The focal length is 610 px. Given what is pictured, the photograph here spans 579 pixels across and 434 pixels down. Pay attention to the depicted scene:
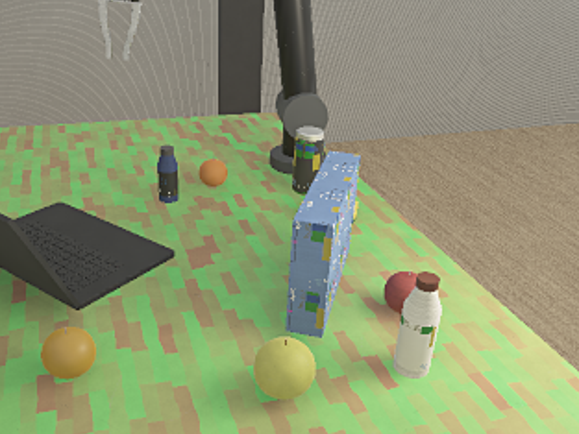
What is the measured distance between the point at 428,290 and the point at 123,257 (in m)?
0.552

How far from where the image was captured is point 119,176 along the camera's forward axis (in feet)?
4.666

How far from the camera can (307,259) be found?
2.825 feet

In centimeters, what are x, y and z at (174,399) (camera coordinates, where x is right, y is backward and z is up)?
(-15.0, -77.8, -24.0)

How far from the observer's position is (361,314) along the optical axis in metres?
0.976

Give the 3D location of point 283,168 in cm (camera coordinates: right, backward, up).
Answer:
(-1.5, -148.4, 11.7)

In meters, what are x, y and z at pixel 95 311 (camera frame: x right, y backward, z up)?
(-0.307, -0.940, -0.149)

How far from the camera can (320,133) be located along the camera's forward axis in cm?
133.0

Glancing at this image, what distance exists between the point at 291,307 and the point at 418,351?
0.196 meters

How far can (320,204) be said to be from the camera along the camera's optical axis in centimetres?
89.0

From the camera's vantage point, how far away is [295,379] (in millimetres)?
753

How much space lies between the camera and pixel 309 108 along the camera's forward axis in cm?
142.3

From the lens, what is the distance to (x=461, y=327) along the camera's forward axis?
0.962 metres

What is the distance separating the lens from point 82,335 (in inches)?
31.14
